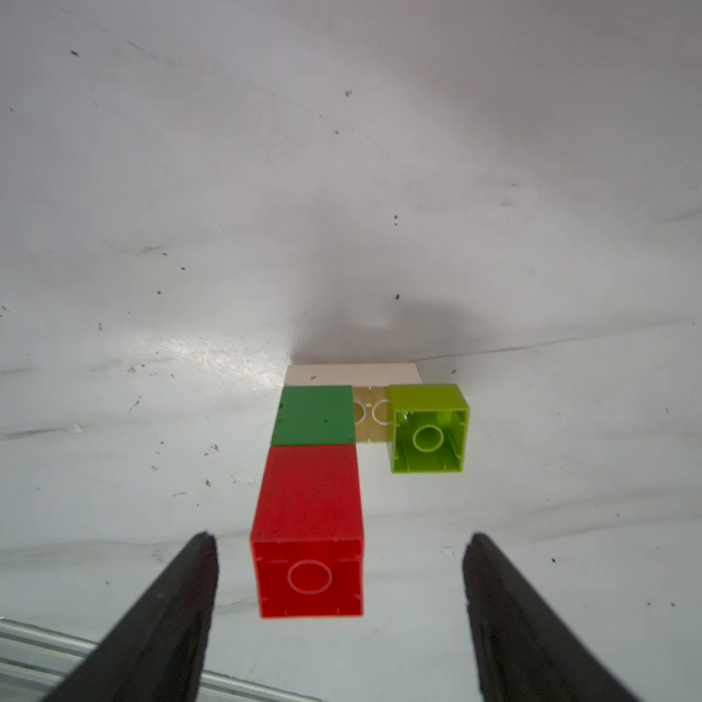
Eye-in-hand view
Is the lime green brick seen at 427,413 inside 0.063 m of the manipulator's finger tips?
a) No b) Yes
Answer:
a)
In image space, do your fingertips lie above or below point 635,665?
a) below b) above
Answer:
b)
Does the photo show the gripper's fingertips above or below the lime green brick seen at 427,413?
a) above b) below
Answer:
b)
